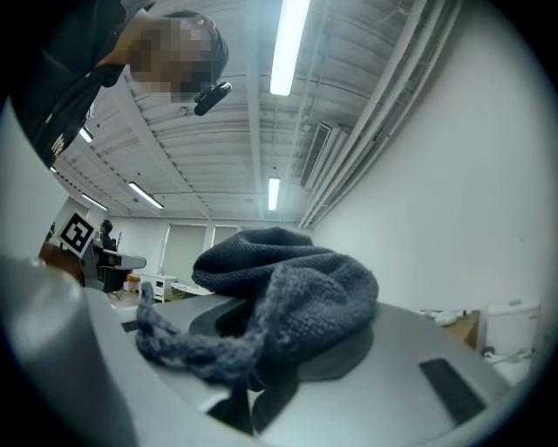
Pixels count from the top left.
- For this image, determine the depth of the spot at pixel [288, 168]. Measure in m. Answer in JSON.
- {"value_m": 1.94}
- distance from camera to the spot at pixel [325, 154] (m)? Answer in JSON.
- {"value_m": 1.70}
- Which one is more distant from the lens: the spot at pixel [221, 215] or the spot at pixel [268, 102]? Answer in JSON.
- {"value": "spot at pixel [221, 215]"}
- State how much farther from the camera the spot at pixel [187, 246] is than the spot at pixel [347, 224]. Measure in m. Answer in JSON.
- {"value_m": 1.35}
- camera to the spot at pixel [185, 170] distance pls
Measure in m. Answer in JSON.
- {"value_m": 2.11}
- What is the distance between the spot at pixel [187, 246] and the spot at pixel [288, 168], measured point to point (m)? Answer in JSON.
- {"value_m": 3.84}
- How much distance lies between the spot at pixel [185, 170] and the spot at pixel [325, 154], point to point (m)? Answer in JSON.
- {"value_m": 2.51}
